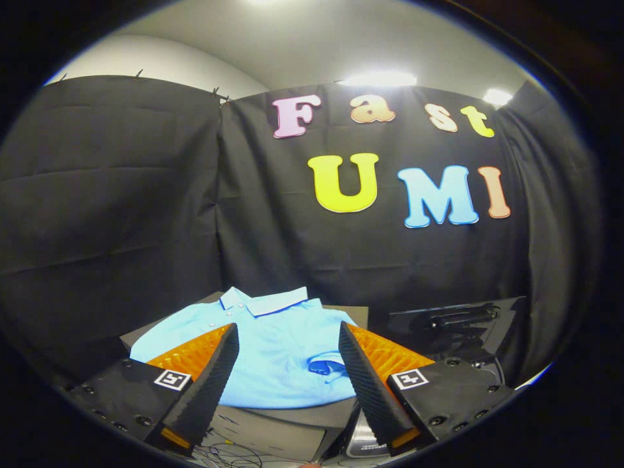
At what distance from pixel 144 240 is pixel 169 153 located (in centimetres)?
42.7

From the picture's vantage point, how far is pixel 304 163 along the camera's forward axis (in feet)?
3.147

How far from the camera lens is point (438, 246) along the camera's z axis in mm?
812

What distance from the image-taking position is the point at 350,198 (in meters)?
0.921

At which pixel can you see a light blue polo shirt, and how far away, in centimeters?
(275, 344), 24.2 centimeters

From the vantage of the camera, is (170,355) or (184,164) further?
(184,164)

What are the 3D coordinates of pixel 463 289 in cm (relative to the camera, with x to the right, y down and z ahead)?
(71.5, 28.1, 77.3)

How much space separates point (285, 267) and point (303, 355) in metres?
0.770

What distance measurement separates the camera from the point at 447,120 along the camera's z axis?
31.47 inches

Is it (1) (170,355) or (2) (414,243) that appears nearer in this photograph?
(1) (170,355)

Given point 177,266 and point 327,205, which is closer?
point 177,266

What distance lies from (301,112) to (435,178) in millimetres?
766

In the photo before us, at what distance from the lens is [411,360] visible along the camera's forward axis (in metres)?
0.083

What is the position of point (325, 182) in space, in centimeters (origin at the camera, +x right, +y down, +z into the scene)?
(6.3, -27.0, 94.4)

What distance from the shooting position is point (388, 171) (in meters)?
0.883

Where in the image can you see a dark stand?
(294, 413)

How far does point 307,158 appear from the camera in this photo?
0.958 metres

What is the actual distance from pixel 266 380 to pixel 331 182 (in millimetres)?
898

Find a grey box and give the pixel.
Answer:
(268, 439)

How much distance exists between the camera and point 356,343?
0.109 m
